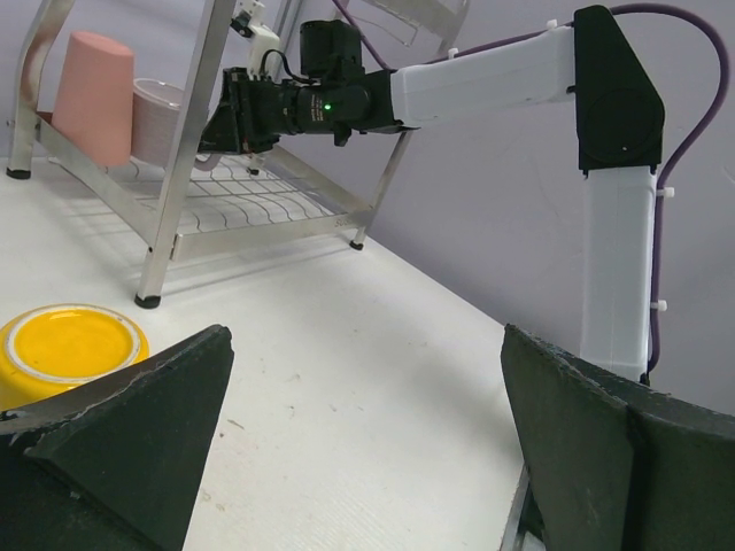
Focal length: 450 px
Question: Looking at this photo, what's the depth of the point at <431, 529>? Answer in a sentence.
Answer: Along the camera's viewing axis, the point at <431, 529> is 36.5 centimeters out.

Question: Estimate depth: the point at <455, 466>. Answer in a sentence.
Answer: The distance between the lens and the point at <455, 466> is 43.5 centimeters.

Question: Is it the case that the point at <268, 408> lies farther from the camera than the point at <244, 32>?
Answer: no

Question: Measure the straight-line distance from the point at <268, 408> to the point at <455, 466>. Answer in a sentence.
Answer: A string stretched from the point at <268, 408> to the point at <455, 466> would measure 18.9 centimeters.

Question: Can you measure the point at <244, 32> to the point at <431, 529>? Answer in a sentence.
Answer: The distance from the point at <244, 32> to the point at <431, 529> is 54.4 centimeters.

